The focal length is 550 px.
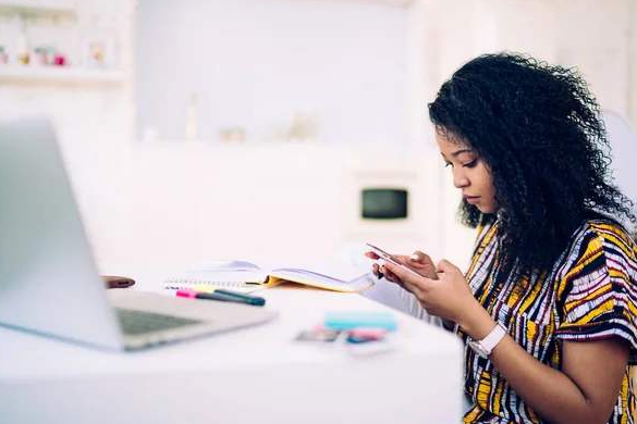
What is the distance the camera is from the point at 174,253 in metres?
3.38

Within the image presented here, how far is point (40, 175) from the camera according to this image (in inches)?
18.7

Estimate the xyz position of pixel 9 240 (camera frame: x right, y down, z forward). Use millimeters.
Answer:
(-304, 28, 545)

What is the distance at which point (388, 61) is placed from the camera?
4291mm

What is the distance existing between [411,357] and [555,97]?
63 cm

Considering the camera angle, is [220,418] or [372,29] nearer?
[220,418]

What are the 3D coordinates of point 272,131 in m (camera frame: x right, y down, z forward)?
(-0.34, -0.60, 4.08)

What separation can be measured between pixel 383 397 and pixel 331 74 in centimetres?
389

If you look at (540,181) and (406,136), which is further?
(406,136)

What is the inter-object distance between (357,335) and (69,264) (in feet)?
0.87

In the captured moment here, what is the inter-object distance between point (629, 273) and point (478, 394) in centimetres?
30

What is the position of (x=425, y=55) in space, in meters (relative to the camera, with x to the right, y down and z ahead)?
(0.77, -1.13, 4.01)

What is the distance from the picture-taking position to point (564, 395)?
0.75 meters

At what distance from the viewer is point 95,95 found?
11.3ft

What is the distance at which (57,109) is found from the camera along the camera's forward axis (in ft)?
11.1

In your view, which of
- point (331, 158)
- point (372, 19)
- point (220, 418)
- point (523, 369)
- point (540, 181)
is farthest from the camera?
point (372, 19)

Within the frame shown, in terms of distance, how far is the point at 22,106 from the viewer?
335 cm

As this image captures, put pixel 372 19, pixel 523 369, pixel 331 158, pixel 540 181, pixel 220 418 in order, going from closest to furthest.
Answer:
1. pixel 220 418
2. pixel 523 369
3. pixel 540 181
4. pixel 331 158
5. pixel 372 19

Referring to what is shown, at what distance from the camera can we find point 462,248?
348cm

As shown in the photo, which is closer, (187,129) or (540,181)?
(540,181)

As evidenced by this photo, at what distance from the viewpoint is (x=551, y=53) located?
352 cm

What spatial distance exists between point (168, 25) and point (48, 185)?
3724 millimetres

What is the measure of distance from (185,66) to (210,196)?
1.09 meters
